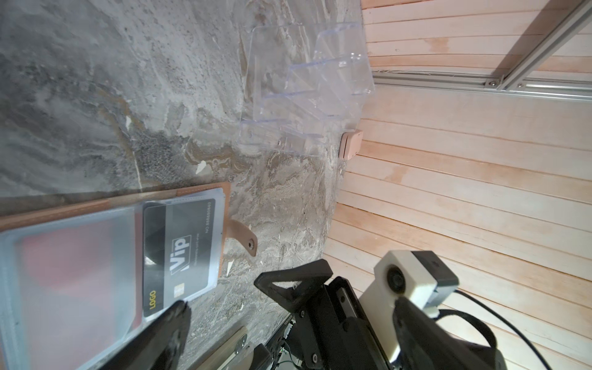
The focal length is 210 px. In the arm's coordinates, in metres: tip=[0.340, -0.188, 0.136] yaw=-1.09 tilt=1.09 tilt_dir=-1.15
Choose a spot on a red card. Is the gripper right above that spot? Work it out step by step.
Red card: at (70, 255)
Where the gripper would land: (138, 225)
Offset right in the picture: about -0.034 m
Offset up in the picture: about 0.006 m (measured in the arm's xy plane; from this camera angle, the point appears below the landing spot)
Picture right, in the arm's axes = (cos(yaw), sin(yaw)) = (cos(-1.09), sin(-1.09)) = (0.462, -0.887)
Picture up, in the arm's axes = (-sin(yaw), cos(yaw)) = (0.887, 0.462)
Move = offset right * picture right + offset up * picture up = -0.034 * (0.462, -0.887) + 0.006 * (0.887, 0.462) = (-0.010, 0.033) m
New position = tip + move = (0.340, -0.188) + (-0.010, 0.033) = (0.330, -0.155) m
Length of the move = sqrt((-0.010)^2 + 0.033^2) = 0.034 m
Lined up (within 0.02 m)? 0.034 >= 0.02, so no
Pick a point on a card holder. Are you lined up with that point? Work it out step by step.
Card holder: at (205, 189)
Where the gripper would land: (138, 225)
Offset right in the picture: about 0.059 m
Offset up in the picture: about -0.002 m
Picture right, in the arm's axes = (cos(yaw), sin(yaw)) = (cos(-1.09), sin(-1.09)) = (0.462, -0.887)
Picture up, in the arm's axes = (-sin(yaw), cos(yaw)) = (0.887, 0.462)
Move = offset right * picture right + offset up * picture up = 0.059 * (0.462, -0.887) + (-0.002) * (0.887, 0.462) = (0.025, -0.053) m
New position = tip + move = (0.340, -0.188) + (0.025, -0.053) = (0.365, -0.241) m
Length of the move = sqrt(0.025^2 + (-0.053)^2) = 0.059 m
Lined up (within 0.02 m)? 0.059 >= 0.02, so no
